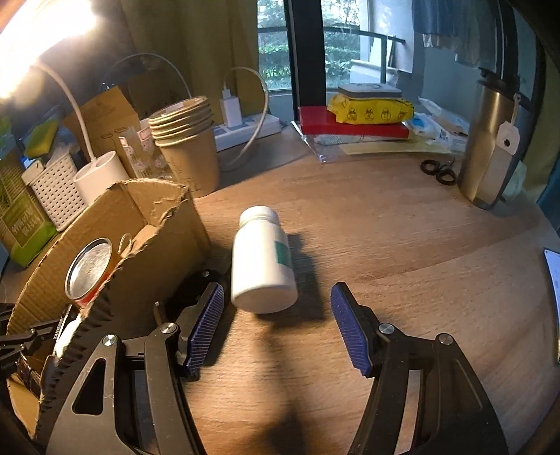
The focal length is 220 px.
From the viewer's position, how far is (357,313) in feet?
0.28

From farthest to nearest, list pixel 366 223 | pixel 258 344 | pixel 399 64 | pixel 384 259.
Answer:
pixel 399 64 → pixel 366 223 → pixel 384 259 → pixel 258 344

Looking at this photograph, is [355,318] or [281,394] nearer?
[355,318]

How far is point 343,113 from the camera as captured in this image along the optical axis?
0.28 metres

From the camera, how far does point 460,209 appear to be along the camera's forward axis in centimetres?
19.0

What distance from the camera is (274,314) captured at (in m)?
0.15

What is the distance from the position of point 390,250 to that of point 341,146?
19.1cm

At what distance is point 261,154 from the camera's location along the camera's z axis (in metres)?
0.32

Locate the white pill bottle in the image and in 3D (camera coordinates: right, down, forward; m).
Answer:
[263, 259], at (-0.008, 0.019, 0.132)

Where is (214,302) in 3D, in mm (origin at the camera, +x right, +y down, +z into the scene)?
(-31, 36, 99)

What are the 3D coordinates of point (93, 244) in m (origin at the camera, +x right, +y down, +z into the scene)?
(-0.143, 0.012, 0.124)

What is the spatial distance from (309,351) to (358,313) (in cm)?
6.1

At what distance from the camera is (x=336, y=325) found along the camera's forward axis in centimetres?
13.5

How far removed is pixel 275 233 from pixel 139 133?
7.95 inches

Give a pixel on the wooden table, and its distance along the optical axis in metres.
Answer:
[402, 245], 0.173 metres

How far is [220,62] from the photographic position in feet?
0.94

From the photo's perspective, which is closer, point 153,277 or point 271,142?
point 153,277

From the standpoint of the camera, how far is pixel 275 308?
139 millimetres

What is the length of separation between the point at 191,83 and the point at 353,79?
7.609ft
